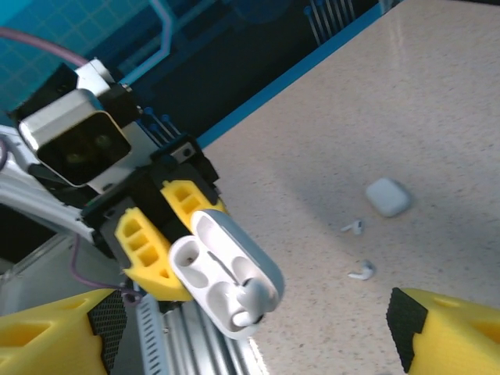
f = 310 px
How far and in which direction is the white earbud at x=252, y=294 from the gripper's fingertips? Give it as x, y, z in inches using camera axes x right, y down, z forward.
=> 0.0, 0.4, 1.5
